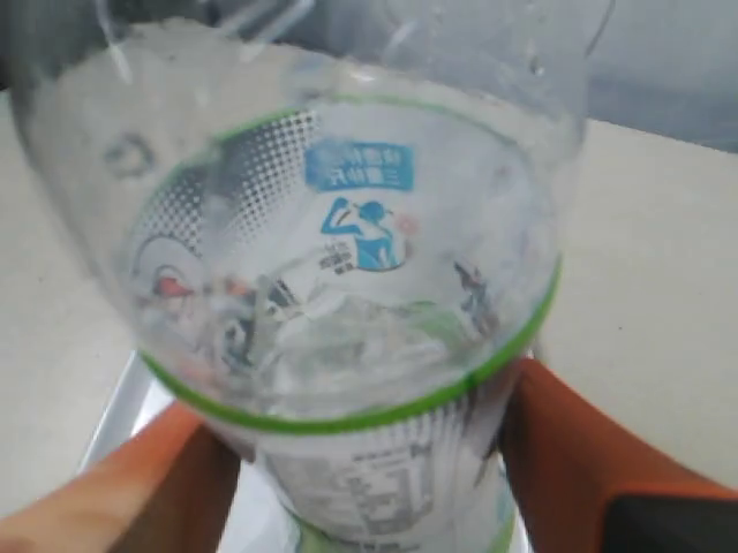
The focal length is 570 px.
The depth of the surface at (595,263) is 0.41 m.
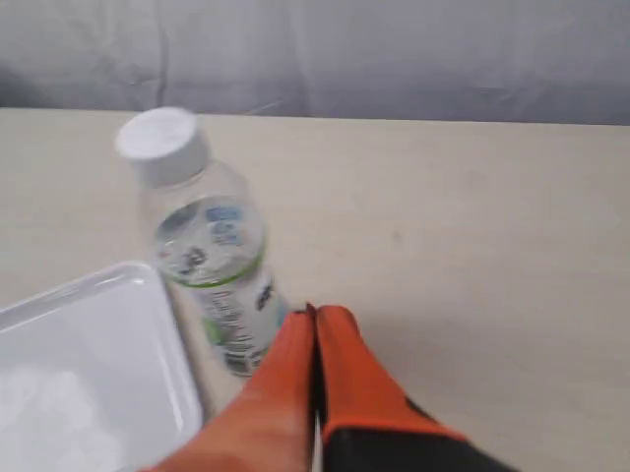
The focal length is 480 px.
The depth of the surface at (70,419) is 0.37 m.
